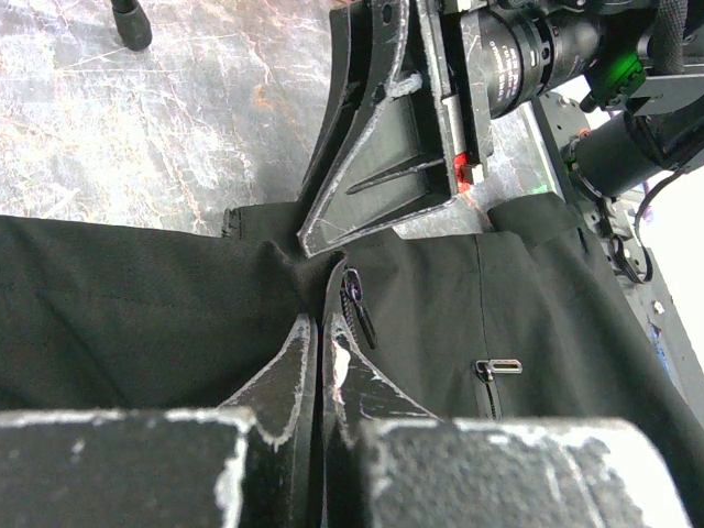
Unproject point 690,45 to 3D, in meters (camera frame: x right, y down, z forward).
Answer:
(0.176, -0.114, 0.256)

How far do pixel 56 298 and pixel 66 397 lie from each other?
0.04 meters

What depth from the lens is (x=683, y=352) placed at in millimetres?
417

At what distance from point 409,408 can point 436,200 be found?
0.17 meters

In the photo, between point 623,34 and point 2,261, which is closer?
point 2,261

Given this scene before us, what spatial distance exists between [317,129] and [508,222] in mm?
152

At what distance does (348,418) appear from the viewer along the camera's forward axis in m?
0.07

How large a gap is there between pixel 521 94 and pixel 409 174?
0.07 meters

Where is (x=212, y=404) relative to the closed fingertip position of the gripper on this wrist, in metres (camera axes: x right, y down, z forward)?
(-0.052, 0.043, 0.057)

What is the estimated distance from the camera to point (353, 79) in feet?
0.76

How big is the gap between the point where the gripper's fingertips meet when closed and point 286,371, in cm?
5.2

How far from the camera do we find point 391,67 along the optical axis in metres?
0.20

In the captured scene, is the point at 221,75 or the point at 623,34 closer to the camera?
the point at 623,34

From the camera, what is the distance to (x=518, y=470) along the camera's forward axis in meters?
0.03

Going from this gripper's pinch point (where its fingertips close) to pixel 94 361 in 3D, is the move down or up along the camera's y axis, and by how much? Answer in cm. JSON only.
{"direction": "down", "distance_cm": 2.1}

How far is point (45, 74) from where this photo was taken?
245 millimetres

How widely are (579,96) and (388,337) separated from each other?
1.320 ft

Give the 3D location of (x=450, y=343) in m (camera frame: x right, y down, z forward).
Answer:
(0.058, 0.048, 0.287)

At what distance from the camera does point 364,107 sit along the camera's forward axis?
214 mm

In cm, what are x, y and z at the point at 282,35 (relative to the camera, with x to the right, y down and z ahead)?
(-5.2, -16.8, 34.6)

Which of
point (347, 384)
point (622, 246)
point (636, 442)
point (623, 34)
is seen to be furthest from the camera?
point (622, 246)

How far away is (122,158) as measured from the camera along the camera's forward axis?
0.25m

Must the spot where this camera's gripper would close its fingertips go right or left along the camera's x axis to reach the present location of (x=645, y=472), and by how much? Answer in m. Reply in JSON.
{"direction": "right", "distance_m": 0.029}

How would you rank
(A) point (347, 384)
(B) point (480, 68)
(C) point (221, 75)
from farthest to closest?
(C) point (221, 75) > (B) point (480, 68) > (A) point (347, 384)

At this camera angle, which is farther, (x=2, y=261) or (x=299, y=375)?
(x=2, y=261)

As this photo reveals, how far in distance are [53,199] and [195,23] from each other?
162mm

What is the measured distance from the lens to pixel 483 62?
21.6cm
